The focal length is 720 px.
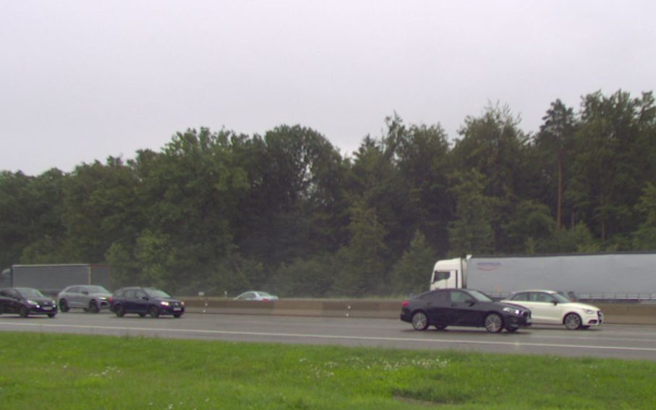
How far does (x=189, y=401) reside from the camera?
30.4 feet

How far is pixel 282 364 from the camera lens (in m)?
14.1

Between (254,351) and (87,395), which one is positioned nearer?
(87,395)

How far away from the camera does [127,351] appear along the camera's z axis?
1748cm

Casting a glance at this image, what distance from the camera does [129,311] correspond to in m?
37.6

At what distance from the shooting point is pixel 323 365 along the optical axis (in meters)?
13.7

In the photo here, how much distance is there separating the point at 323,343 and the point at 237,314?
83.8 ft

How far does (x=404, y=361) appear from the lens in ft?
44.8

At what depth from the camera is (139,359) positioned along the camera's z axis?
16.3 m

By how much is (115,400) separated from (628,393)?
23.6ft

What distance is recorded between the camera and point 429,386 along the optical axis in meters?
11.5

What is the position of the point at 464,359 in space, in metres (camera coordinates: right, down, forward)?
(2.60, 2.84, 13.29)

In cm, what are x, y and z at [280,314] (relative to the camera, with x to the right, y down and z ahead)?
(-261, 603, 4079)

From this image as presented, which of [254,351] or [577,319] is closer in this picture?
[254,351]

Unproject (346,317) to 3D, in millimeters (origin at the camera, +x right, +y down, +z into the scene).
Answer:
(979, 5821, 37843)

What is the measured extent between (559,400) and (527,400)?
17.8 inches

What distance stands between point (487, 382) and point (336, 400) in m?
3.02

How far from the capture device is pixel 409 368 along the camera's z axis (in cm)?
1272

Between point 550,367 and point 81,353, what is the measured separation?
1138 centimetres

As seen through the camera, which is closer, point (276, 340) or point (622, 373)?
point (622, 373)

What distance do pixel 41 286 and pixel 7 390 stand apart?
240 ft

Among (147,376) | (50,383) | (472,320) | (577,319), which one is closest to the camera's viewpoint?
(50,383)

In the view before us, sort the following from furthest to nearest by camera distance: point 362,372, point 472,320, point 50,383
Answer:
point 472,320
point 362,372
point 50,383
